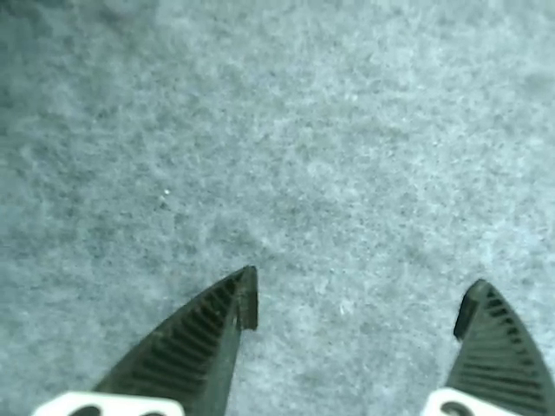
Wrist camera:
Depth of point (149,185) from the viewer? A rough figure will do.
Around 12 centimetres.
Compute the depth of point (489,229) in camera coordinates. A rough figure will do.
Point (489,229) sits about 14 centimetres away.
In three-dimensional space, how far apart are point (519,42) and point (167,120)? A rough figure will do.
Around 12 centimetres.
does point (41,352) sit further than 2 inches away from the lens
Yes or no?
yes
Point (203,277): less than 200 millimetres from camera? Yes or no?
yes
